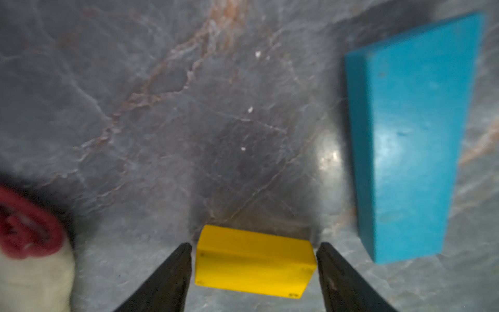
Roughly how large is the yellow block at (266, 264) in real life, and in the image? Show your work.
Actual size ≈ 5.8 cm
Endpoints: (196, 254), (313, 271)
Size in the image = √((313 − 196)² + (271 − 254)²) = 118 px
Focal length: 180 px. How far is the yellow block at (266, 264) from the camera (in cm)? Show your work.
Distance = focal length × actual size / size in the image = 180 × 5.8 / 118 = 8.8 cm
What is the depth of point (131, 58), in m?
0.062
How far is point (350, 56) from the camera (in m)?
0.057
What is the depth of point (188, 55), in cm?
6.2
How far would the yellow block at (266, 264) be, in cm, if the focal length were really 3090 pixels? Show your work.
Distance = focal length × actual size / size in the image = 3090 × 5.8 / 118 = 151.9 cm
